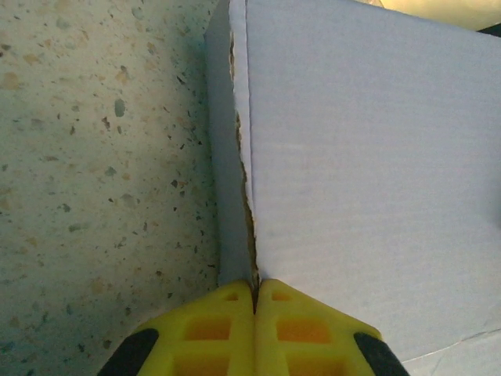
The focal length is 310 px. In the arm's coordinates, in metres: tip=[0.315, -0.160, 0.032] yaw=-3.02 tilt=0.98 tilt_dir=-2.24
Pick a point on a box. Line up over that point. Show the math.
Box: pixel (355, 111)
Where the gripper would land: (205, 289)
Offset right in the image ≈ 0.036 m
Offset up in the image ≈ 0.066 m
Image right, in the arm's axes = (cos(yaw), sin(yaw)) = (cos(-3.02), sin(-3.02)) = (-0.993, -0.121)
Image up, in the arm's axes = (-sin(yaw), cos(yaw)) = (0.121, -0.993)
Move = offset right × image right + offset up × image up = 0.036 × (-0.993, -0.121) + 0.066 × (0.121, -0.993) = (-0.028, -0.070) m
New position = tip + move = (0.315, -0.160) + (-0.028, -0.070) = (0.287, -0.230) m
Distance to move = √((-0.028)² + (-0.070)²) = 0.075 m
Lined up before the move (within 0.02 m)? 0.075 ≥ 0.02, so no
